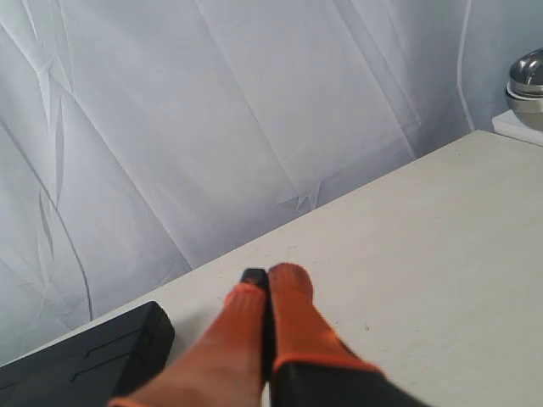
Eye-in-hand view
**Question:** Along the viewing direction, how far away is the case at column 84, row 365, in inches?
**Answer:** 19.1 inches.

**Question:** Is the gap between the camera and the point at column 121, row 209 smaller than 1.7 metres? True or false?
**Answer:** True.

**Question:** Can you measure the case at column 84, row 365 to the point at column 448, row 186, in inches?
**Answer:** 19.7 inches.

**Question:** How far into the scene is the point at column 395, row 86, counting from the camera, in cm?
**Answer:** 70.2 centimetres.

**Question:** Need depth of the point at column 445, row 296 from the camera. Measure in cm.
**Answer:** 39.9 centimetres.

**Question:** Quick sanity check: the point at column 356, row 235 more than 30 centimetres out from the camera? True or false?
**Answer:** True.

